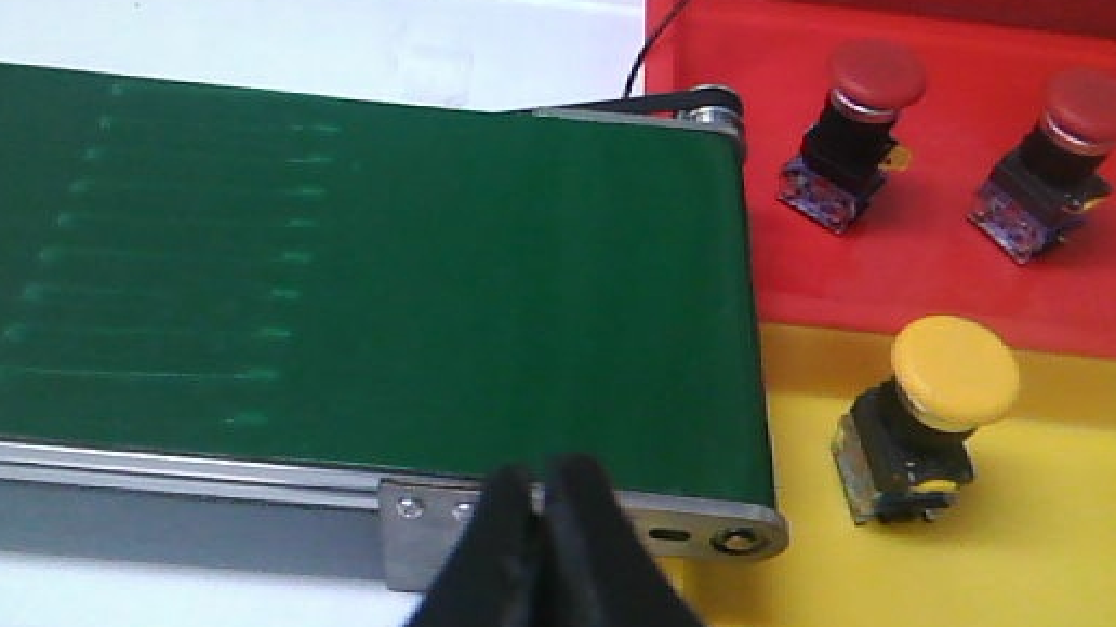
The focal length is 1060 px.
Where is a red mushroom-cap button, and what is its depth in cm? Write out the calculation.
Location: (879, 74)
Edge pixels: (833, 75), (924, 75)
Apparent span = 924 − 833 = 91 px
Physical span ≈ 3.5 cm
Distance = focal length × physical span / apparent span = 1060 × 3.5 / 91 = 40.8 cm
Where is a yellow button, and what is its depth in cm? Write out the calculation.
Location: (957, 370)
Edge pixels: (930, 316), (980, 424)
Apparent span = √((980 − 930)² + (424 − 316)²) = 119 px
Physical span ≈ 3.6 cm
Distance = focal length × physical span / apparent span = 1060 × 3.6 / 119 = 32.1 cm
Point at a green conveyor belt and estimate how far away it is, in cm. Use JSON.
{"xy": [104, 262], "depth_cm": 32.9}
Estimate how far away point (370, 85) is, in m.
0.499
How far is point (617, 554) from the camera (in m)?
0.091
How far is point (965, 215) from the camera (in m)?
0.469
